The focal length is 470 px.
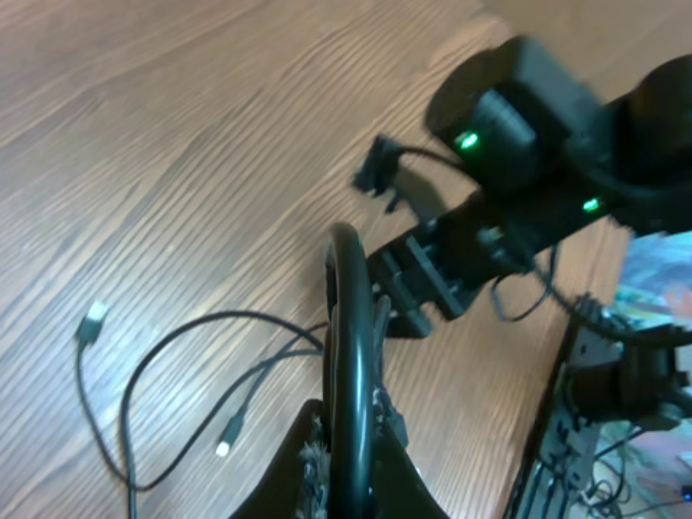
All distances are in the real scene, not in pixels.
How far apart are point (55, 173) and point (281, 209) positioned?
20.8 cm

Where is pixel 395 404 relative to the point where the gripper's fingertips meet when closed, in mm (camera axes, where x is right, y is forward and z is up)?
(50, 373, -111)

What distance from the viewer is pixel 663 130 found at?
225mm

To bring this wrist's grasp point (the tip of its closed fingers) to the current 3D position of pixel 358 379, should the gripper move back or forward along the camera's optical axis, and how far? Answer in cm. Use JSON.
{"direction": "back", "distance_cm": 2.0}

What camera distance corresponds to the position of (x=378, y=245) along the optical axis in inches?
20.94

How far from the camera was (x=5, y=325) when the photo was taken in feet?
1.170

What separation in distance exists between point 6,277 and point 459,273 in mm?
348

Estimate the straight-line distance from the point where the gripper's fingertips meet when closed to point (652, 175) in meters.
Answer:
0.222

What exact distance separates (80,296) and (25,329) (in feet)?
0.147

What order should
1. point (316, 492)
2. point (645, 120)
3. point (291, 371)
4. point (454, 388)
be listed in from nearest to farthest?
point (316, 492)
point (645, 120)
point (291, 371)
point (454, 388)

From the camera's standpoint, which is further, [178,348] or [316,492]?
[178,348]

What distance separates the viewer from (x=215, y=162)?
0.485 meters

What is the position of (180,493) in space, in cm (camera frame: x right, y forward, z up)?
(-12.9, 36.4, -18.3)

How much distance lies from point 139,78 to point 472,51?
52.2cm

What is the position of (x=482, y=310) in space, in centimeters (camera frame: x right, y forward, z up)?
(16.4, 56.1, -6.2)

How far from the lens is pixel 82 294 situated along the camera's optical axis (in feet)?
1.271

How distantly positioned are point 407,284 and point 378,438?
0.246 metres

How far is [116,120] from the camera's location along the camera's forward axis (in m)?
0.457

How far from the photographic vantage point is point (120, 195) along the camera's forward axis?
432mm

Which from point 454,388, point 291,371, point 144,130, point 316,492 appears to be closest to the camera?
point 316,492

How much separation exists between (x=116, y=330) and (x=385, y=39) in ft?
1.752

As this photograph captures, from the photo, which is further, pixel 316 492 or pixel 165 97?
pixel 165 97

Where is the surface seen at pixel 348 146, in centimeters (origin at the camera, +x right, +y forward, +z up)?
(0.3, 56.9, 13.7)

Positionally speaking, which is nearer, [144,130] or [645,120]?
[645,120]

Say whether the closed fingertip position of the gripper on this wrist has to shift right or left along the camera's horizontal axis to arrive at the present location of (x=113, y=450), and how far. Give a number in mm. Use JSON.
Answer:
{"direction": "left", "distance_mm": 177}

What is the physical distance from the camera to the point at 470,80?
256 millimetres

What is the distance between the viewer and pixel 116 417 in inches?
14.36
